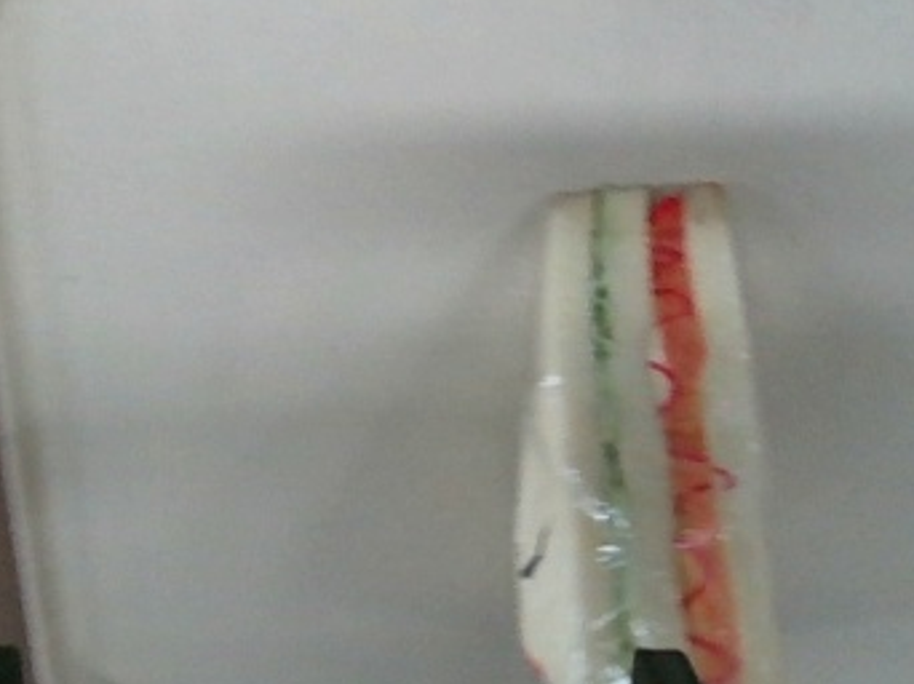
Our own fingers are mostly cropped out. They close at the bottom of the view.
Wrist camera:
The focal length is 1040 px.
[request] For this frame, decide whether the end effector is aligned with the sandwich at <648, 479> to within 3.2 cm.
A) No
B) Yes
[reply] A
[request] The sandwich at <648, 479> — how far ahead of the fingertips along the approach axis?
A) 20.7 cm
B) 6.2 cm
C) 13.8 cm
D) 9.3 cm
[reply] D
